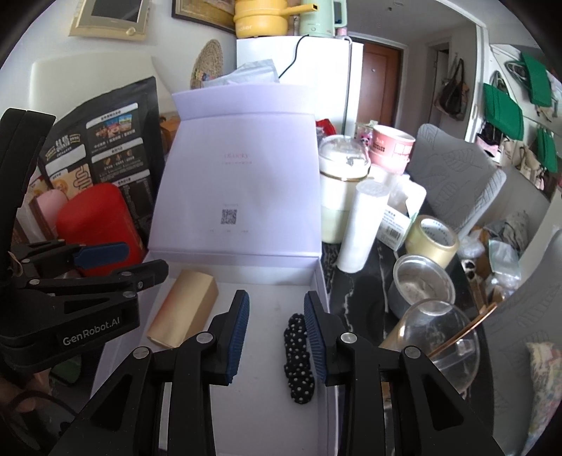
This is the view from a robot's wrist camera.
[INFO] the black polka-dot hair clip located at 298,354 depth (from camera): 19 cm
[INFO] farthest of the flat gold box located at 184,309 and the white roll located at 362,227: the white roll
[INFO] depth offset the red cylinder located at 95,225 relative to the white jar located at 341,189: -11 cm
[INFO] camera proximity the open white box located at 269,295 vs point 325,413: point 325,413
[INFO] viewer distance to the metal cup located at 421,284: 26 cm
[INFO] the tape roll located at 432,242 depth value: 29 cm
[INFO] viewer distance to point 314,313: 10 cm
